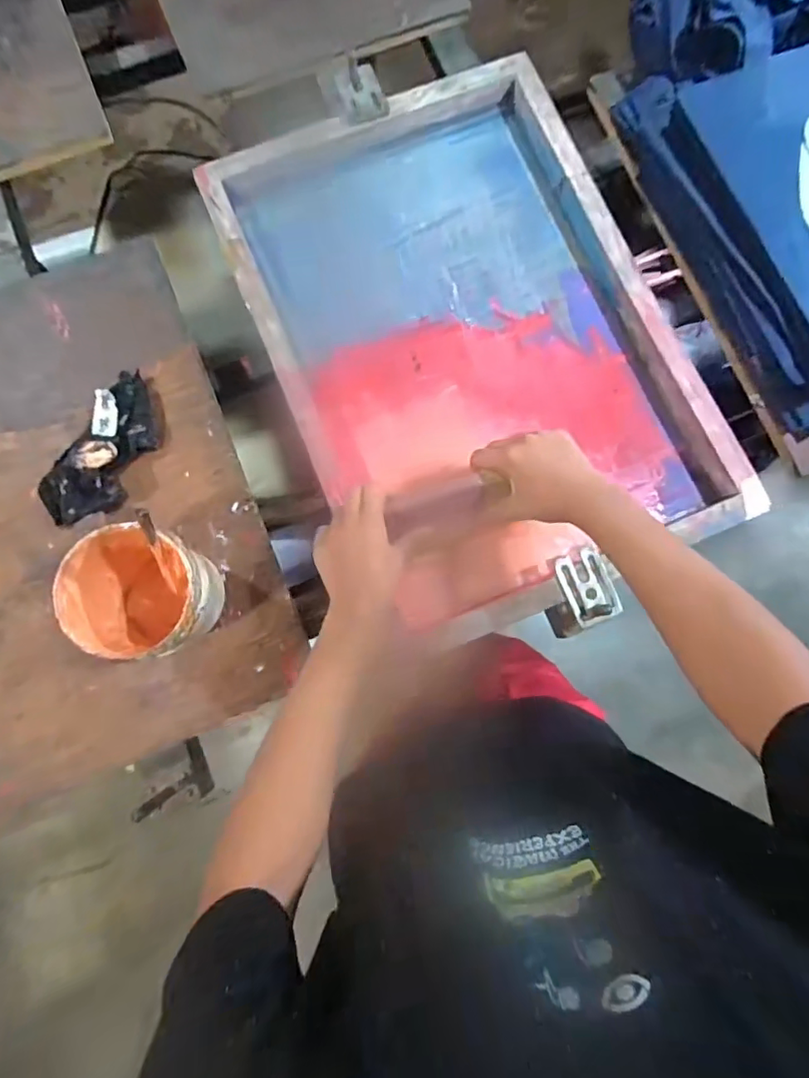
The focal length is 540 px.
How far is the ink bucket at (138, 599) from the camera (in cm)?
54.3
